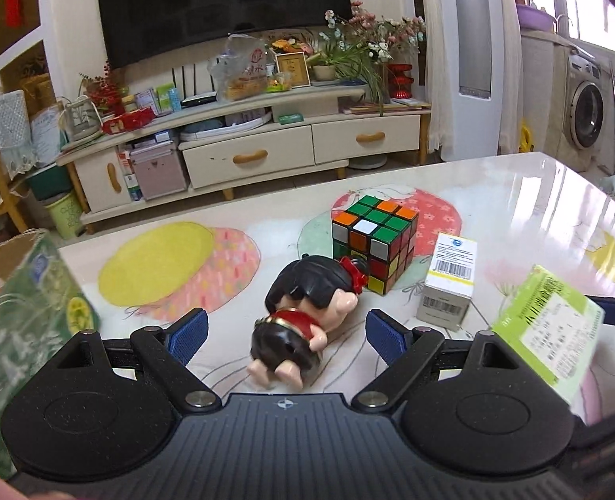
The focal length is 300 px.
Pixel (245, 96) appears at a camera distance of 101.2 centimeters.
Of pixel (198, 110) and pixel (362, 149), the more remote from the camera is pixel (362, 149).
Pixel (200, 274) has a depth from the camera of 23.3 centimeters.
